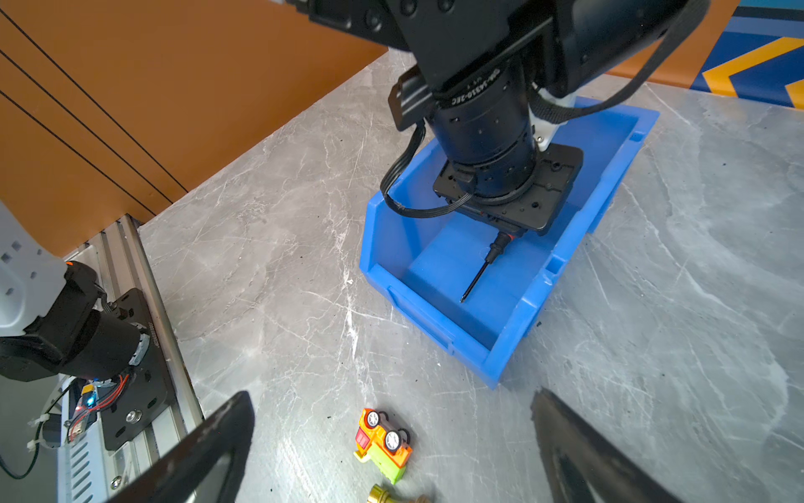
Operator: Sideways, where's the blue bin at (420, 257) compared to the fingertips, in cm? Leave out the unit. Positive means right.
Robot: +3.5
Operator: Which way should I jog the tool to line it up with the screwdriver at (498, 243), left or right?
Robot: right
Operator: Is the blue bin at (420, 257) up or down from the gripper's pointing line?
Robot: down
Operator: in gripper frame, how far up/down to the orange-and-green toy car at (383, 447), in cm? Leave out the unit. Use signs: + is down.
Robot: +14.5
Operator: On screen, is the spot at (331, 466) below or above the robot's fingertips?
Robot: below
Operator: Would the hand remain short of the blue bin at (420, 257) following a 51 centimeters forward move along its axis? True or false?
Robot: false
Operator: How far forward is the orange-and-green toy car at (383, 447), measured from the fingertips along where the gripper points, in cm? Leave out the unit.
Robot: 6.8
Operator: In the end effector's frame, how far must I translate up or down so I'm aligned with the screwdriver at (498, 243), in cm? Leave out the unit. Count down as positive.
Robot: +4.7
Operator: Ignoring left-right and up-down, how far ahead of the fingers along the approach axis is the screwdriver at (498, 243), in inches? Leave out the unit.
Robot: 8.0
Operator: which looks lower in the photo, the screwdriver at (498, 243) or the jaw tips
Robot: the jaw tips
